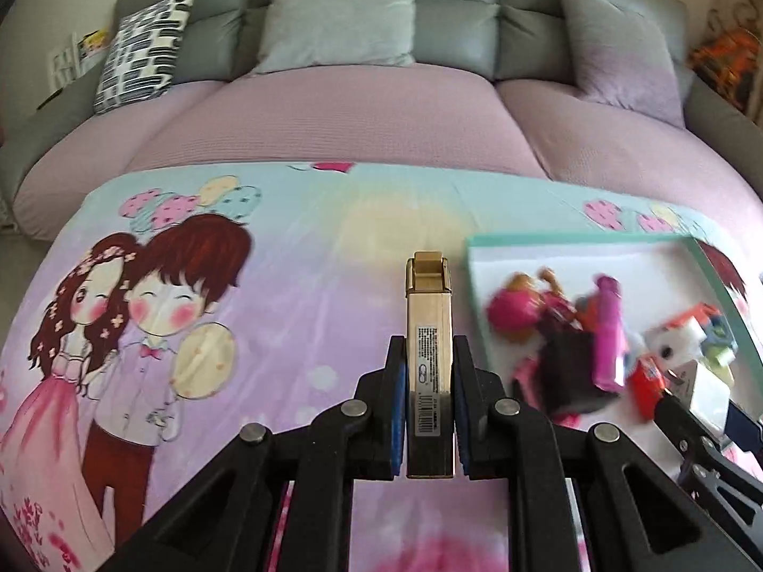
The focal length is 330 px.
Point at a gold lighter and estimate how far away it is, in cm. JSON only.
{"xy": [430, 447], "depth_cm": 9.4}
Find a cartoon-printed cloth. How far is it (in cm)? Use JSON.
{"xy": [202, 300], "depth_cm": 23.0}
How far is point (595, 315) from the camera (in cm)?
20.0
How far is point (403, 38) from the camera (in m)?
0.658
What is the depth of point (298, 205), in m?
0.315
